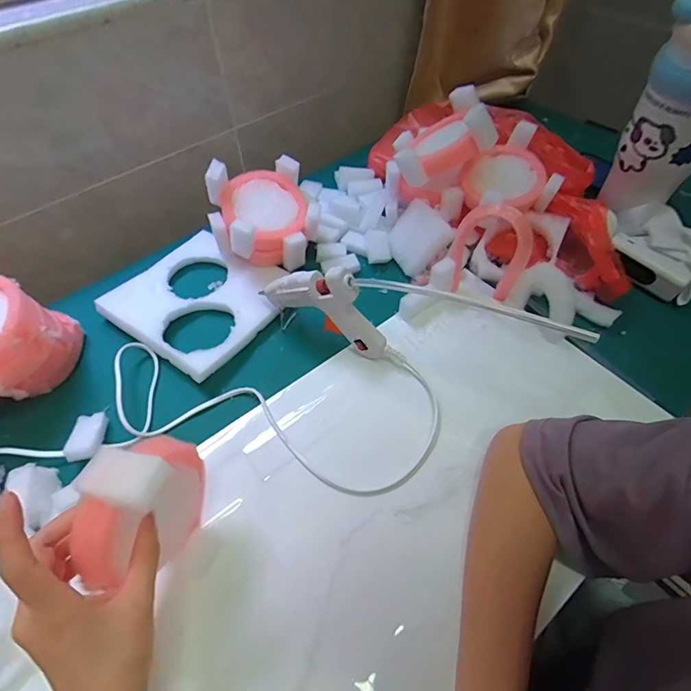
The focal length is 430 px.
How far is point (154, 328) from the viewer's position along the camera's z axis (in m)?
0.477

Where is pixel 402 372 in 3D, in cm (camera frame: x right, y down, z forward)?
(6.1, 2.9, 45.7)

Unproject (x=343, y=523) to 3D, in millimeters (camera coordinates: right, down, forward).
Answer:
(-1, 155, 373)

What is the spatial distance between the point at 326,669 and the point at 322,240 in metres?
0.464

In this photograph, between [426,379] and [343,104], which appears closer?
[426,379]

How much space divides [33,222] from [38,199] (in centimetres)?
3.5

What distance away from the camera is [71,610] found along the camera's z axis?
0.733 feet

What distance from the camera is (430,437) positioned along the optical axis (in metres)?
0.422

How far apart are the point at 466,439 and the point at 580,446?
0.125 meters

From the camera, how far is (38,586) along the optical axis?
0.217 metres

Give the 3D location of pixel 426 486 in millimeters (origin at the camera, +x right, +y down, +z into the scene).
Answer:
(74, 129, 392)

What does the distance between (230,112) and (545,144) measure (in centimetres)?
46.8

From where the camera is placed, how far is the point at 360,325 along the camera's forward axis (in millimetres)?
444

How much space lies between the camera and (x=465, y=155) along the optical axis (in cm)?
51.0

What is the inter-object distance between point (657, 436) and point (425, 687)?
0.235 metres

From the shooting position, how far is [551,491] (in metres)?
0.321

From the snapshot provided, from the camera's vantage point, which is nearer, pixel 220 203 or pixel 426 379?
pixel 426 379

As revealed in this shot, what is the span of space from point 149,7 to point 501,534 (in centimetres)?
69.6

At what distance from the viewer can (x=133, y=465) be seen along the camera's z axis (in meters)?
0.248

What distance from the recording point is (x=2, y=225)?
57.6cm

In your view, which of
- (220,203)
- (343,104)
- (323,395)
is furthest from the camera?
(343,104)

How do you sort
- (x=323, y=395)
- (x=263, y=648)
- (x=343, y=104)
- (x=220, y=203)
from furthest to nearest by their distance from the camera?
(x=343, y=104) → (x=220, y=203) → (x=323, y=395) → (x=263, y=648)

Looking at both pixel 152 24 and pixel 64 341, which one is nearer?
pixel 64 341
